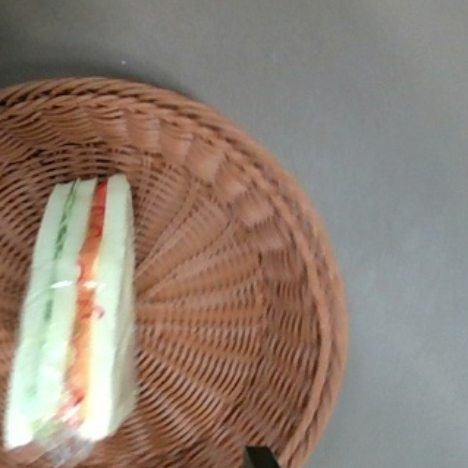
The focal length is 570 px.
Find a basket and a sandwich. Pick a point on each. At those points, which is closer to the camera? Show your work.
Basket: pixel (257, 314), depth ≈ 35.9 cm
Sandwich: pixel (72, 314), depth ≈ 28.3 cm
Depths: 28.3 < 35.9
Answer: sandwich
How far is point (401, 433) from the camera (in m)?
0.38
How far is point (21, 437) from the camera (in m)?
0.26
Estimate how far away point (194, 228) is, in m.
0.35
